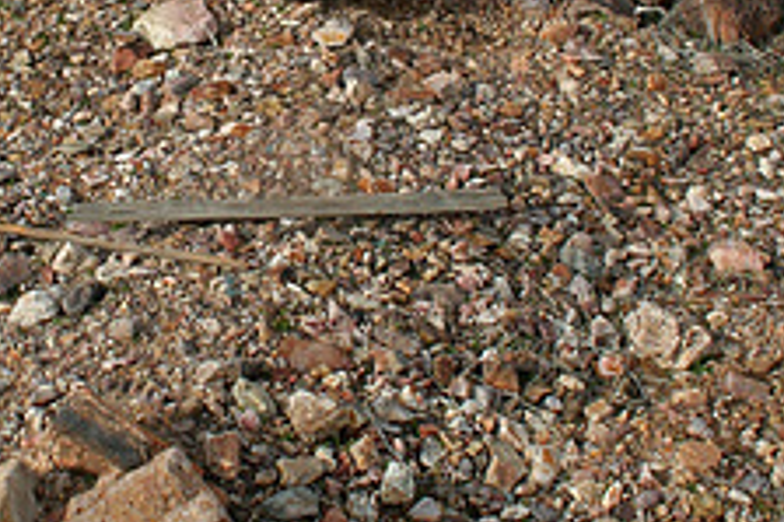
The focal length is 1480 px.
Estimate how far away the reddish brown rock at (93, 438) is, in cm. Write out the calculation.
Edge pixels: (29, 431), (164, 444)
Real size ≈ 27.7 cm
Apparent size = sqrt((164 - 29)^2 + (444 - 431)^2) = 136 px
Depth = focal length * real size / apparent size = 1480 * 27.7 / 136 = 301.4 cm
